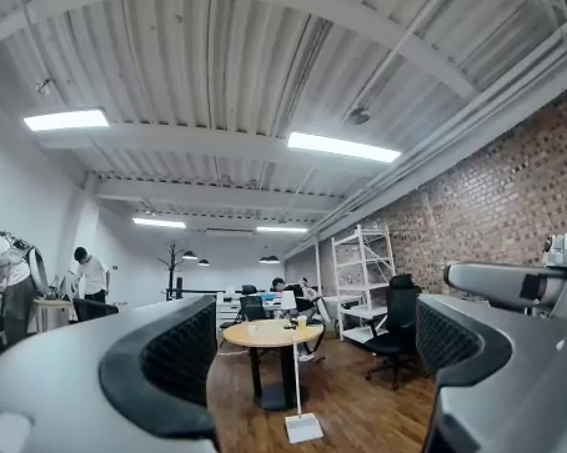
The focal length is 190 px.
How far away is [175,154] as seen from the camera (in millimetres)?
2609

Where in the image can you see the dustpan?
(301,427)

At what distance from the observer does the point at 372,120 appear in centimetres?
186.7

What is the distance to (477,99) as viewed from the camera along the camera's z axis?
94.9 cm

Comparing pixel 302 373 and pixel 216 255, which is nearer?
pixel 302 373

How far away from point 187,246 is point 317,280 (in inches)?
163.70

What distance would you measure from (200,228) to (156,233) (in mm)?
1517

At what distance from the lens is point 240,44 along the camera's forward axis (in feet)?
3.756

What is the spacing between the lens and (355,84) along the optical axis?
1.450 m

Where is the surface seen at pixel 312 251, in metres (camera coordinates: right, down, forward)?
(0.996, 0.873, 6.443)

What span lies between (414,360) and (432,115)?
3.063 m

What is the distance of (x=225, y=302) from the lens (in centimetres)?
409.4

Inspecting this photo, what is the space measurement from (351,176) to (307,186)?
882 mm

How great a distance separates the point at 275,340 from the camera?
1.459 meters

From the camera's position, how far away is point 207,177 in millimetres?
3317

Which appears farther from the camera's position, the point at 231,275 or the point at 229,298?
the point at 231,275

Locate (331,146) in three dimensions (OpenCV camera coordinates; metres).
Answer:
(0.417, -0.720, 1.555)

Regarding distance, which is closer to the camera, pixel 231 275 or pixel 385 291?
pixel 385 291
